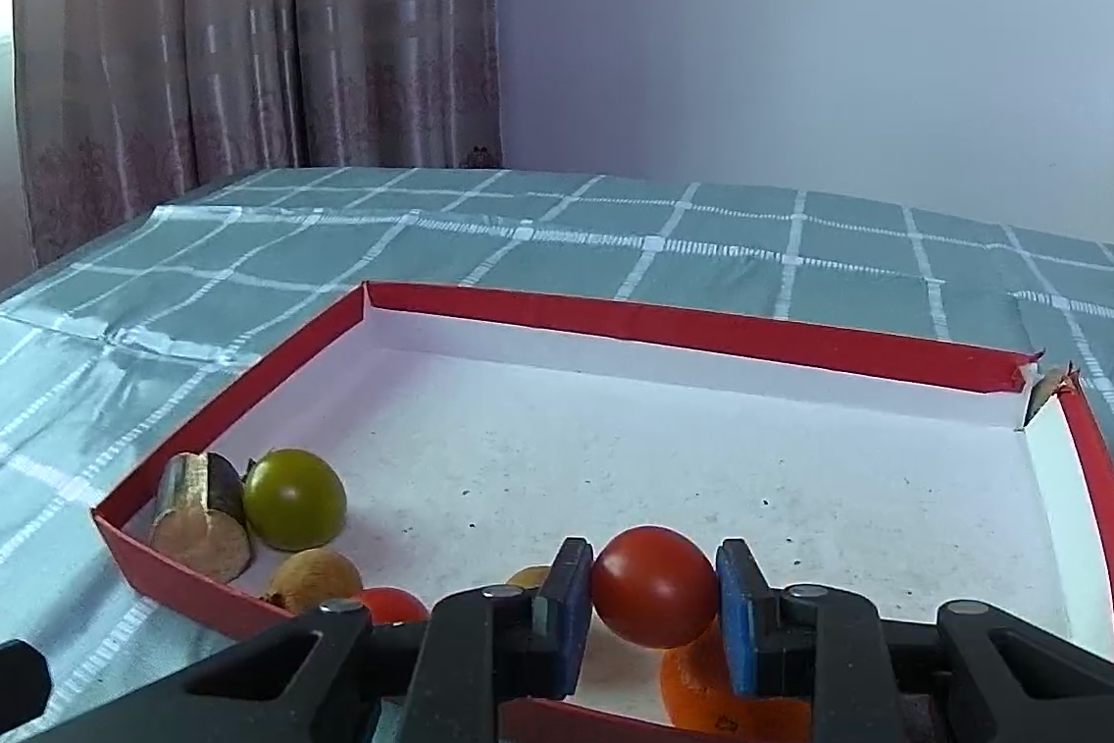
Query: Does a 1 centimeter opening suffice to grasp the small red tomato @ (652, 584) across its width? Write 1 for yes and 0 for no.
Result: 0
Query: distance camera the stray green fruit @ (293, 496)
Roughly is fine.
Result: 21 centimeters
Query: depth from camera for the small red tomato @ (652, 584)
Roughly is fine.
Result: 13 centimeters
